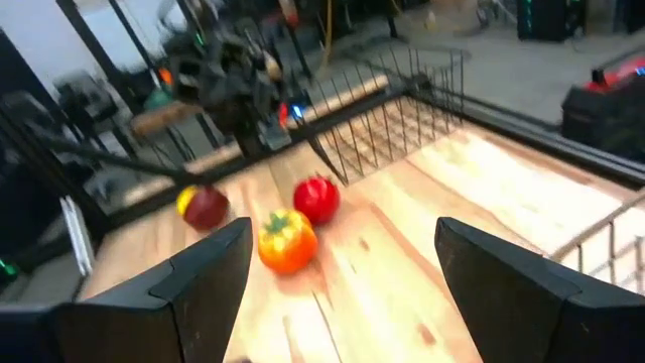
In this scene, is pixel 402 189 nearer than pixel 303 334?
No

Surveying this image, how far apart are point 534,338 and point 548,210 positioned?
1.184 ft

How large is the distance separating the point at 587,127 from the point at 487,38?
2.521 metres

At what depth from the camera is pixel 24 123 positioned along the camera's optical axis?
1.926 feet

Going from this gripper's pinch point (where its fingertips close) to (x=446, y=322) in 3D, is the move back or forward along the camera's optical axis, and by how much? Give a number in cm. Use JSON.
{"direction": "forward", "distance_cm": 18.9}

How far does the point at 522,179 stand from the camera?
0.412m

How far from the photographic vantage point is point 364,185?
52.2cm

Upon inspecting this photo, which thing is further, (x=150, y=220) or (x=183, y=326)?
(x=150, y=220)

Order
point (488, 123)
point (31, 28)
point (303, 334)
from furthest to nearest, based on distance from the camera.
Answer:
point (31, 28) → point (488, 123) → point (303, 334)

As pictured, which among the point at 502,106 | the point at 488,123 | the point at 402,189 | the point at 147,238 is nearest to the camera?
the point at 402,189

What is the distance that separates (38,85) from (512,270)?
3736 millimetres

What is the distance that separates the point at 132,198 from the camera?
0.779m

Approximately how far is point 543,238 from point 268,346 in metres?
0.305

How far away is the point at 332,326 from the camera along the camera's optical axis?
33.5cm

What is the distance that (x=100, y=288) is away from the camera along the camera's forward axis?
1.742ft

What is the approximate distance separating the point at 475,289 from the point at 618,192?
15.13 inches

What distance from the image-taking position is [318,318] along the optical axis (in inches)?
13.71

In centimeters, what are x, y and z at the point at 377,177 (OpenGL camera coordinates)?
(8.9, 0.3, -52.6)

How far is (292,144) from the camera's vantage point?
2.378ft

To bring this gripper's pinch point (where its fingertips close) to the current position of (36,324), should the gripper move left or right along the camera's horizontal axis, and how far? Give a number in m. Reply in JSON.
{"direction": "left", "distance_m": 0.041}

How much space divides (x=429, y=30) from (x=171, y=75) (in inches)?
177.94

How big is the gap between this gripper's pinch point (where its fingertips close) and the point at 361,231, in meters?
0.333

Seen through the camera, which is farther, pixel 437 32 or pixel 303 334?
pixel 437 32

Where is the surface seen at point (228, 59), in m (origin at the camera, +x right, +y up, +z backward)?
(-0.151, 0.193, -0.528)

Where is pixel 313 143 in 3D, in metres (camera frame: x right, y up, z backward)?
(-0.017, 0.077, -0.708)

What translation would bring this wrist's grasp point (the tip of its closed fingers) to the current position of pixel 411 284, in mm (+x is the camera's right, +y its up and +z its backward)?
(83, -92, -233)

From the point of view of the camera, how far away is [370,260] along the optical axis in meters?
0.389
